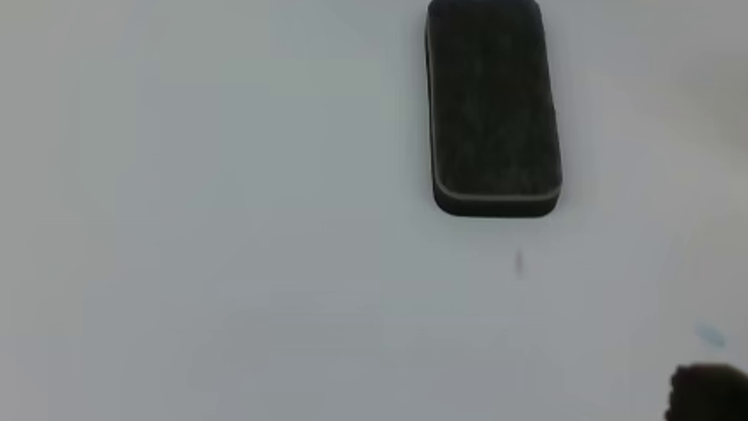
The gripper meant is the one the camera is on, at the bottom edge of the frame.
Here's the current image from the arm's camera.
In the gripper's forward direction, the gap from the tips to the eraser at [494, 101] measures 30.9 centimeters.
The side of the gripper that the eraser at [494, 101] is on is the right.
